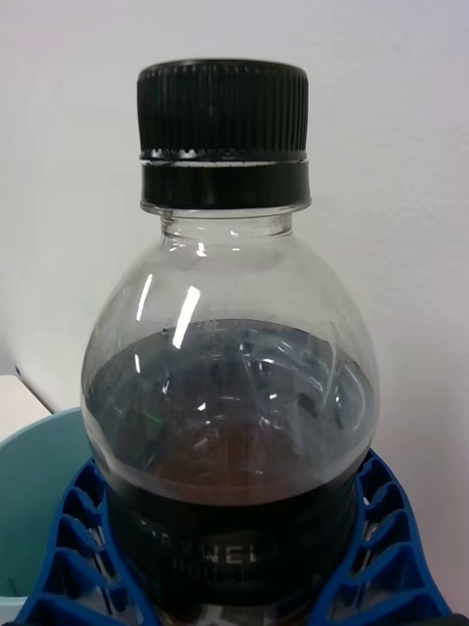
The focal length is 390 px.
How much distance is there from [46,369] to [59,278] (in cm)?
24.8

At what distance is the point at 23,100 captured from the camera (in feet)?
1.178

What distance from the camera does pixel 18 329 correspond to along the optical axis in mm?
661

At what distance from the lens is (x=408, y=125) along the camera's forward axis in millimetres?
170

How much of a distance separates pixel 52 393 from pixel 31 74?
49.7cm

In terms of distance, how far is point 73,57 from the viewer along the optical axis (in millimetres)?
280

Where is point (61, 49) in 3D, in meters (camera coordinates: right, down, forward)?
(-0.128, -0.202, 0.287)

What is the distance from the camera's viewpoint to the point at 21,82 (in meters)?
0.351

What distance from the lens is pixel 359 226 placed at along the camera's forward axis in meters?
0.201

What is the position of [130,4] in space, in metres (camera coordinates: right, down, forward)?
(-0.061, -0.188, 0.229)

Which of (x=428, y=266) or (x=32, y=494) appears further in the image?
(x=32, y=494)

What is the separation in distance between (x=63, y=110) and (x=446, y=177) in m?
0.296

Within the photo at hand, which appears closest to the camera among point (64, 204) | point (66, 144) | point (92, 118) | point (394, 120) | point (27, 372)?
point (394, 120)

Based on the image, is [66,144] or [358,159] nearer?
[358,159]

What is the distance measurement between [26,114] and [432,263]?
383mm

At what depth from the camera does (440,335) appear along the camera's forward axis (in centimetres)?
19.1

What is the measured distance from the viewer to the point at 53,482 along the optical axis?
13.13 inches

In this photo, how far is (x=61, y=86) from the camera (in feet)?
1.001

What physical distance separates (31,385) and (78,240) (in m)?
0.492

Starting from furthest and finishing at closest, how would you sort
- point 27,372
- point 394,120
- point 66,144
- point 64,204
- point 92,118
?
point 27,372 → point 64,204 → point 66,144 → point 92,118 → point 394,120

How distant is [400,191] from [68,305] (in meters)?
0.393

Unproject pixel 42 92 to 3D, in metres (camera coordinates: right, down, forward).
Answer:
(-0.163, -0.193, 0.328)
